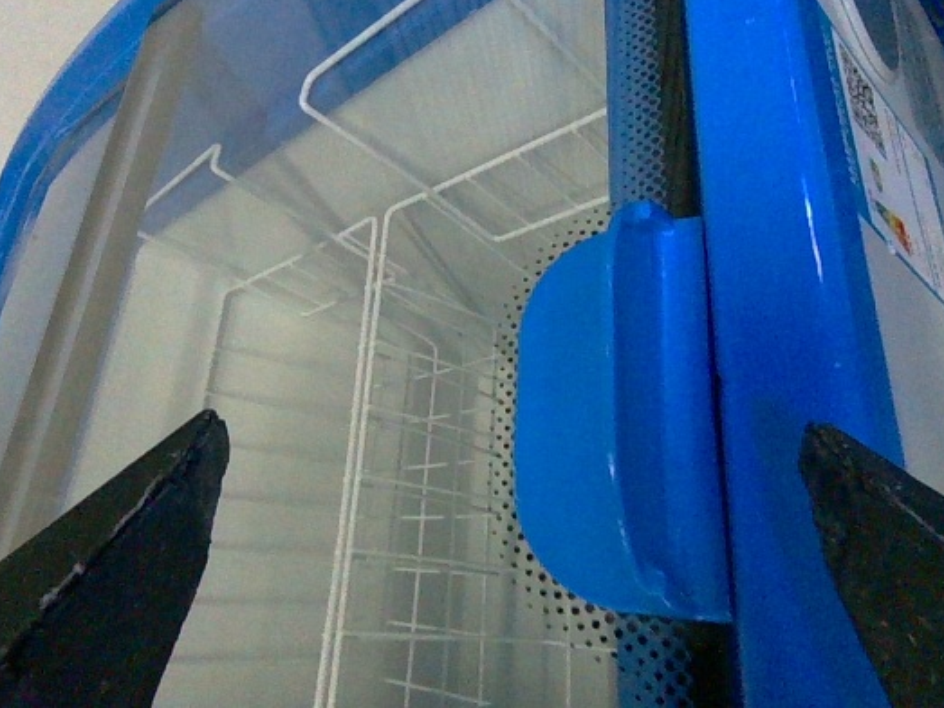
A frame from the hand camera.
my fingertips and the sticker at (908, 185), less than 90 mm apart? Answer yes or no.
No

